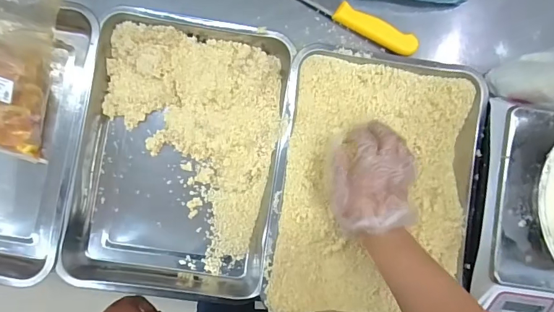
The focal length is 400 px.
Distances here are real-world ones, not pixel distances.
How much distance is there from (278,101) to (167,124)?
0.165 metres

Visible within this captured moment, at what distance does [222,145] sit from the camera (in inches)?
22.67

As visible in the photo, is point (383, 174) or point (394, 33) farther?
point (394, 33)

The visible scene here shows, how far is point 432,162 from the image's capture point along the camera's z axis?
2.015 feet

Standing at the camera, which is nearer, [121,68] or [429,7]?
[121,68]

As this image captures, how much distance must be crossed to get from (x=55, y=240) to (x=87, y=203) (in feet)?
0.208

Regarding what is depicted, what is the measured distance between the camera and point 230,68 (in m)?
0.573

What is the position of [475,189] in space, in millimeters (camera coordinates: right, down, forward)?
(281, 47, 580)

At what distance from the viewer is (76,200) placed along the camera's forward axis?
1.783 feet

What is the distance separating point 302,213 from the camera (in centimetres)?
55.8

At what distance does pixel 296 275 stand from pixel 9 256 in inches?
16.06

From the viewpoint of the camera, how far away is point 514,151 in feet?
1.736

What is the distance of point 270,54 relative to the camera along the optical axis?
604 millimetres

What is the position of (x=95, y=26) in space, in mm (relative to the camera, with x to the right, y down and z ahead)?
(-248, -176, 541)

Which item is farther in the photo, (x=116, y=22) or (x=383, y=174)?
(x=116, y=22)

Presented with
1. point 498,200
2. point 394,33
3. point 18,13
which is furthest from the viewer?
point 394,33

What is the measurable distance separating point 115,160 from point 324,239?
32.4cm

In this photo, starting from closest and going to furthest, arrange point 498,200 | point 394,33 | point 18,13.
point 18,13, point 498,200, point 394,33

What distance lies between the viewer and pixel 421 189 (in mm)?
591

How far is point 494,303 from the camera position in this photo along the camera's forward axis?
0.547m

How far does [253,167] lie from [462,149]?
0.310m

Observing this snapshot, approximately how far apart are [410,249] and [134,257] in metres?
0.383

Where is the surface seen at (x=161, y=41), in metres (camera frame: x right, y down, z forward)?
(-0.165, -0.163, 0.568)
